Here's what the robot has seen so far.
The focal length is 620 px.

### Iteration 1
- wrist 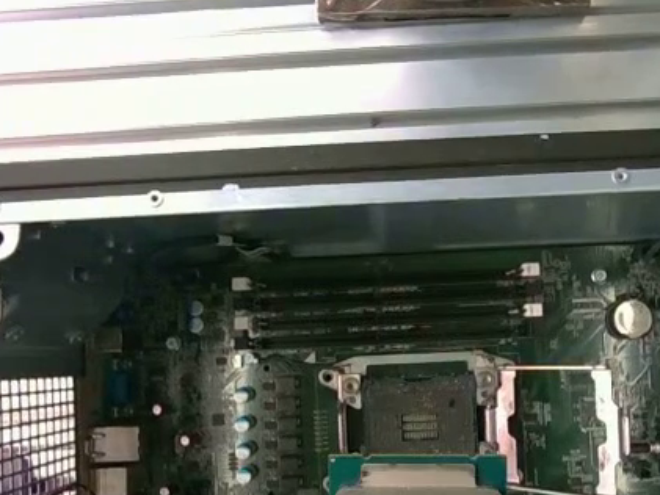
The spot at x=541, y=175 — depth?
Around 18.1cm

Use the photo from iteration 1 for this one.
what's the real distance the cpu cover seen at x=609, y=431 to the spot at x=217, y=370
Around 20.7cm


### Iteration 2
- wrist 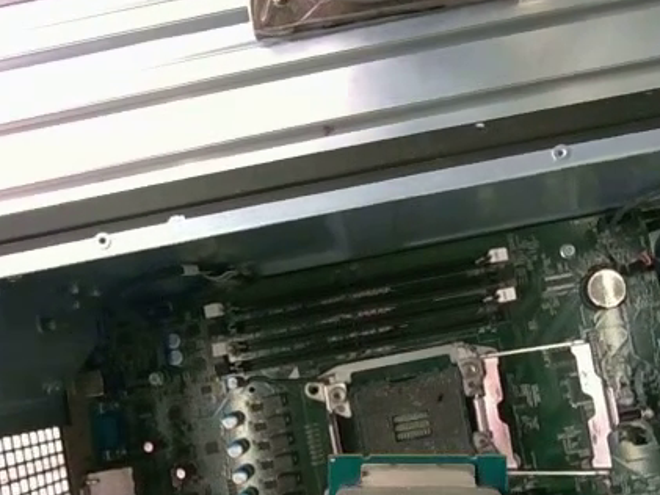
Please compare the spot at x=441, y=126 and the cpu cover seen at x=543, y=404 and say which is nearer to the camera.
The cpu cover seen at x=543, y=404

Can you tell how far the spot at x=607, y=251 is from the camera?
Around 32.0cm

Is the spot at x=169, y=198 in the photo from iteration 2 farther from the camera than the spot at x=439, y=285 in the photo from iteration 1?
No


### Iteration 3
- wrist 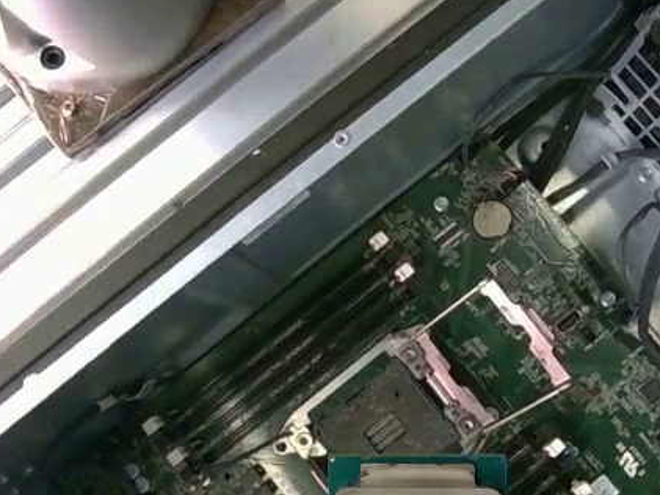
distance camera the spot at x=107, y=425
Around 31.9cm

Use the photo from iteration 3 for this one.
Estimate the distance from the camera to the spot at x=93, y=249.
Around 37.2cm

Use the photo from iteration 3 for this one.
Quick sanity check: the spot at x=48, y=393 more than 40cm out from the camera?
No

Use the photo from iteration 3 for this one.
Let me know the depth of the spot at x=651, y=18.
Around 26.5cm

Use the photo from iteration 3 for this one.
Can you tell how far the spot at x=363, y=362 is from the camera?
Around 32.1cm

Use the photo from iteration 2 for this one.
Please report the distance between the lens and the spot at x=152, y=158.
Around 37.9cm

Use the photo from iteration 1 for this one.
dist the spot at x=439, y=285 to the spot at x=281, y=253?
Around 8.5cm

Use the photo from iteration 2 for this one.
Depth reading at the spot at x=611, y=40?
Around 36.0cm

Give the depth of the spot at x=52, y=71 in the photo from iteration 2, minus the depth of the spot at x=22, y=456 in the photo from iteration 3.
13.1cm

